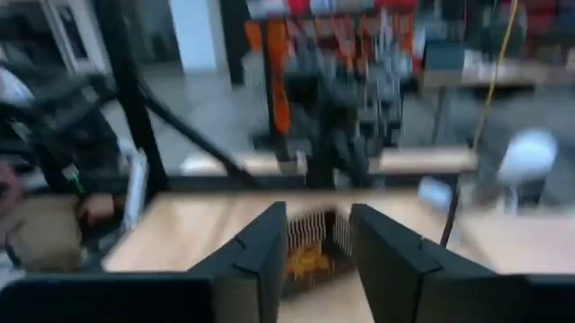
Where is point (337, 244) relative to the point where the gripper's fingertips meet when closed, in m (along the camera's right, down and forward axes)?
(0.067, 0.111, 0.354)

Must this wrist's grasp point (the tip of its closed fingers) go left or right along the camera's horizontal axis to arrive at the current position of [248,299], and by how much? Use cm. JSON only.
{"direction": "left", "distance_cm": 1.7}

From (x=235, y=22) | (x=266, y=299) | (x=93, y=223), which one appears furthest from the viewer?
(x=235, y=22)

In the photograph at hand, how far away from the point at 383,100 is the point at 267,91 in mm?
994

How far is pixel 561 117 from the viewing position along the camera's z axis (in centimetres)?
231.6

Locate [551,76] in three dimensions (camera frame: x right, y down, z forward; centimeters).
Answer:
(158.5, -52.4, 174.0)

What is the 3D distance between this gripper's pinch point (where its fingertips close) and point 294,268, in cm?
32.1

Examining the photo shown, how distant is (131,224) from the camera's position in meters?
0.551

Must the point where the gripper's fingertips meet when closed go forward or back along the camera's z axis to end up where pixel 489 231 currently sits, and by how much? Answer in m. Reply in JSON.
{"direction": "forward", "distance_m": 0.161}

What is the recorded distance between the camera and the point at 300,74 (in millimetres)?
430

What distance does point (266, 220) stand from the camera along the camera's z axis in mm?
86

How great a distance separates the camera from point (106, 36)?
0.498 m

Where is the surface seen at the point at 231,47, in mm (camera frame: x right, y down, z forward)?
(-657, -1333, 3322)

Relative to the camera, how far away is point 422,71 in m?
1.863

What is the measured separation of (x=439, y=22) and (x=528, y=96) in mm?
1204

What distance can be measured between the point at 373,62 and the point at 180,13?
2937 millimetres

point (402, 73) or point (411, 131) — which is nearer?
point (402, 73)

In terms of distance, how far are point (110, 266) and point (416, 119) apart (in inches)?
97.10

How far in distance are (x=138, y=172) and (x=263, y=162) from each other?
0.894 ft

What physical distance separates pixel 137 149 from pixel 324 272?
0.444 metres

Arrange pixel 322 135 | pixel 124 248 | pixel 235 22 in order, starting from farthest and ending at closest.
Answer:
1. pixel 235 22
2. pixel 124 248
3. pixel 322 135

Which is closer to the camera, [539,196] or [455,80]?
[539,196]

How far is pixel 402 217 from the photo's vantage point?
519 mm

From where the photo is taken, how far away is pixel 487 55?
2.122 m

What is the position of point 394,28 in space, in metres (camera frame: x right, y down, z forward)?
(0.666, -0.849, 1.814)

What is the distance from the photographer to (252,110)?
2.807 meters
